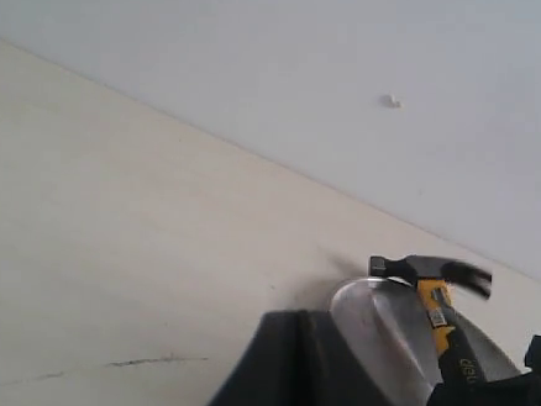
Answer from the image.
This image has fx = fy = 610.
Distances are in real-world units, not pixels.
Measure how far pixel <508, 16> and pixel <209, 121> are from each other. 32.1 centimetres
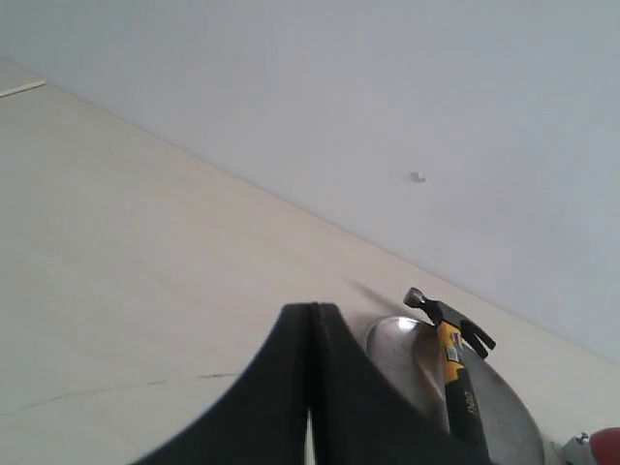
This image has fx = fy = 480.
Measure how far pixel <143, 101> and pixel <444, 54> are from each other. 39.1 centimetres
